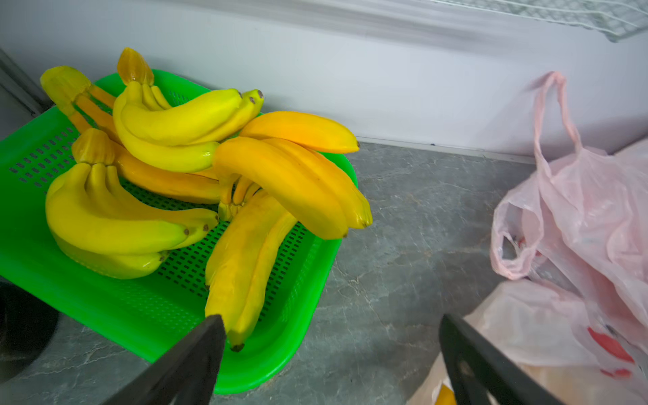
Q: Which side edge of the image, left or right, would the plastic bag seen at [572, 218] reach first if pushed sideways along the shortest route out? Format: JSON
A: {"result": "right"}
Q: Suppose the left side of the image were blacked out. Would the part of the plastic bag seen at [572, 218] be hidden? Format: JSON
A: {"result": "no"}
